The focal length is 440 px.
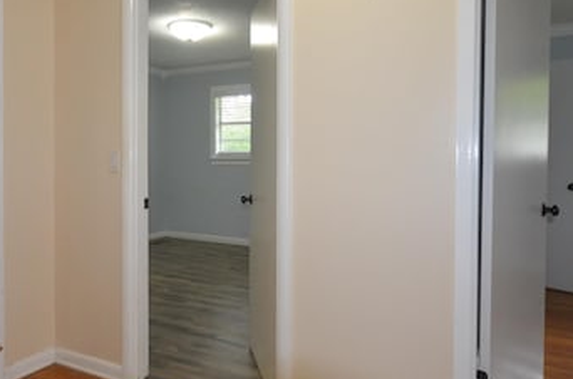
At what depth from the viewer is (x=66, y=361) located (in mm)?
2486

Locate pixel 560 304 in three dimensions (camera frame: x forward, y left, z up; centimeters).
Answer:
(404, -229, -95)

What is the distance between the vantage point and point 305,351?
191cm

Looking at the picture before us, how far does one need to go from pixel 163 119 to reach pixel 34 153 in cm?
426

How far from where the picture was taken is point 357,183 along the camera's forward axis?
5.80ft

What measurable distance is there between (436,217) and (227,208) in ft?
15.4

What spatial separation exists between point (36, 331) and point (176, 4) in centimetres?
270

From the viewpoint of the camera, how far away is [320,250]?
1857 mm

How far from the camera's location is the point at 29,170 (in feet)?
7.55

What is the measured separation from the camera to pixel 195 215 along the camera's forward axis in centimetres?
638

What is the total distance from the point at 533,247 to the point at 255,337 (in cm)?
151

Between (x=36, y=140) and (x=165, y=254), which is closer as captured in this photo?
(x=36, y=140)

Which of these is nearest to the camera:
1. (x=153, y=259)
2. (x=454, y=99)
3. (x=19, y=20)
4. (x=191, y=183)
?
(x=454, y=99)

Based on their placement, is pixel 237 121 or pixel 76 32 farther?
pixel 237 121

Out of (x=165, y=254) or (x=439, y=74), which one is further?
(x=165, y=254)

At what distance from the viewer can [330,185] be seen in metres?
1.81

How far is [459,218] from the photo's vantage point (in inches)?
64.1

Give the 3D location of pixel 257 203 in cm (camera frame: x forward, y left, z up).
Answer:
(249, 18, -7)

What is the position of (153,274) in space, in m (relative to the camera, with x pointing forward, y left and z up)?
(4.58, 1.43, -0.88)

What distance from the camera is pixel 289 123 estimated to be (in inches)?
73.4

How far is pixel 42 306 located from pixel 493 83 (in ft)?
8.29

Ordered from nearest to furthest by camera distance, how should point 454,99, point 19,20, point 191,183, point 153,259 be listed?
point 454,99, point 19,20, point 153,259, point 191,183

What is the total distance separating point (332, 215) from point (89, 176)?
1387 millimetres
